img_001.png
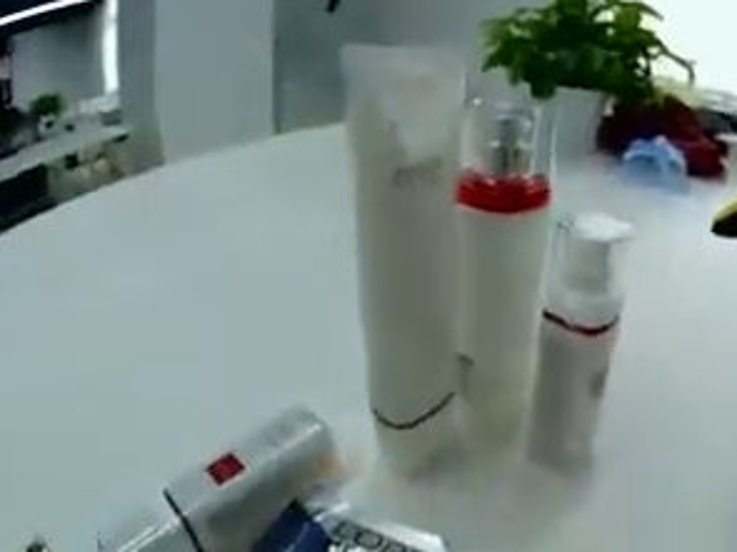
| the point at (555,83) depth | 87.4 centimetres |
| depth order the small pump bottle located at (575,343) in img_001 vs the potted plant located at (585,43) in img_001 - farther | the potted plant |
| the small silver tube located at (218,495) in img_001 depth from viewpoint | 20.5 centimetres |
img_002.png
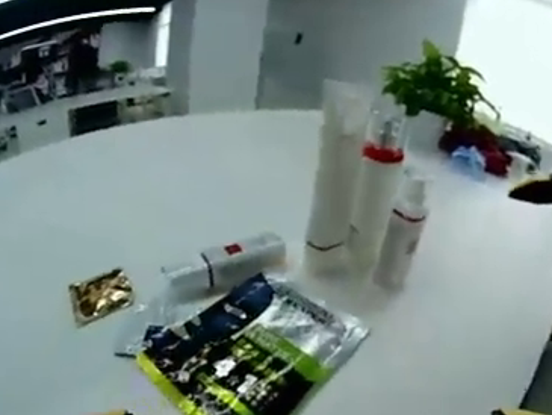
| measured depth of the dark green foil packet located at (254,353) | 21.9 centimetres |
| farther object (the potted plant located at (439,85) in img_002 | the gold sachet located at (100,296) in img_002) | the potted plant |
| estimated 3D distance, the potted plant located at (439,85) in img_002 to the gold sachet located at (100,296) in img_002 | 109.5 centimetres |
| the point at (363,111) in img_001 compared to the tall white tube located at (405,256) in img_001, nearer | the point at (363,111) in img_001 |
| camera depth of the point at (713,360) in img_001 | 30.9 centimetres |
